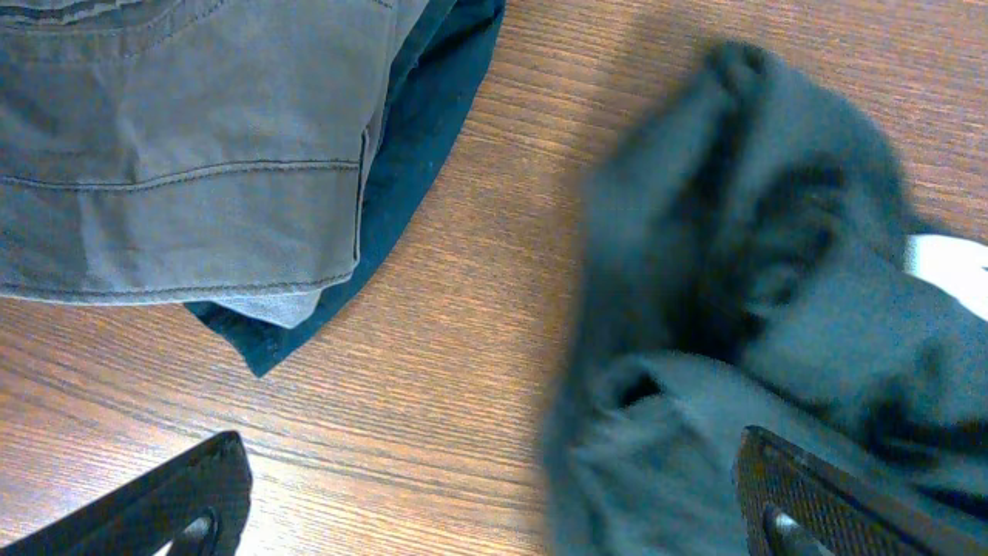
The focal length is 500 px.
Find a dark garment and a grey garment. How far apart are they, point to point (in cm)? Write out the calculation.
Dark garment: pixel (760, 322), depth: about 20.7 cm
Grey garment: pixel (190, 107), depth: about 14.6 cm
Offset in the image plane: about 21.1 cm
Depth offset = 20.7 - 14.6 = 6.1 cm
Straight-line distance = sqrt(offset in the image plane^2 + depth offset^2) = sqrt(21.1^2 + 6.1^2) = 22.0 cm
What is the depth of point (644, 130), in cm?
22.6
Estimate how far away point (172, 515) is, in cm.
7.3
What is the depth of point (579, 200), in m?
0.23
